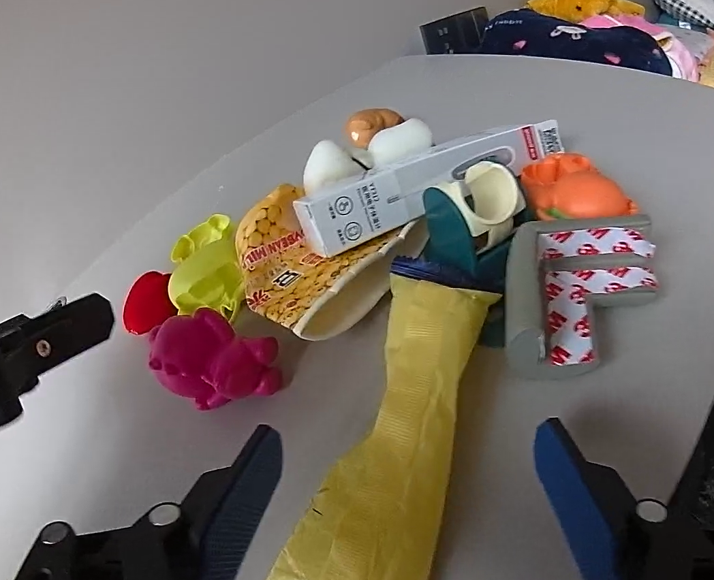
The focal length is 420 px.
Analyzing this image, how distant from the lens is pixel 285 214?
204mm

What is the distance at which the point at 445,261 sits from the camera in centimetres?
18.3

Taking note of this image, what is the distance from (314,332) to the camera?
0.159 m

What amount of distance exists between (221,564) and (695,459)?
0.157m

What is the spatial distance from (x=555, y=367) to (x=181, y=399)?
6.87 inches

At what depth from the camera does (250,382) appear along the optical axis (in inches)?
6.72

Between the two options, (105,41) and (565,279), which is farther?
(105,41)

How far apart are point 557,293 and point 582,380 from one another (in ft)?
0.115

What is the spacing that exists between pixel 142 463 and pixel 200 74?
1.339ft

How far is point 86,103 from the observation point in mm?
340

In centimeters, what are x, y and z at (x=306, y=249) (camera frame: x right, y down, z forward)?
(-2.5, -2.0, 20.7)

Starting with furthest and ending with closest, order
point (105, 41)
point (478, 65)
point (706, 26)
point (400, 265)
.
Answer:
point (706, 26), point (478, 65), point (105, 41), point (400, 265)

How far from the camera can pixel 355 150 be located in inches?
8.35

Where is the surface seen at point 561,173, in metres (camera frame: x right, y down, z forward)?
(0.100, -0.060, 0.186)

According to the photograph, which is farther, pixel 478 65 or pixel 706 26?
pixel 706 26

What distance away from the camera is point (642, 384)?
0.121 m

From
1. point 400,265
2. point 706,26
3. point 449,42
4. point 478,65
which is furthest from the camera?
point 706,26

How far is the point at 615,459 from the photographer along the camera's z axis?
0.107m

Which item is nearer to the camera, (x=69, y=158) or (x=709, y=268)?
(x=709, y=268)

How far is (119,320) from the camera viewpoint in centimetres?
28.2

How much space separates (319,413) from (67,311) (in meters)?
0.107

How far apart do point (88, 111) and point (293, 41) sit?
0.261m

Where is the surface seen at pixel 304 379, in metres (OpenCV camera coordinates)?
(-0.023, 0.039, 0.179)
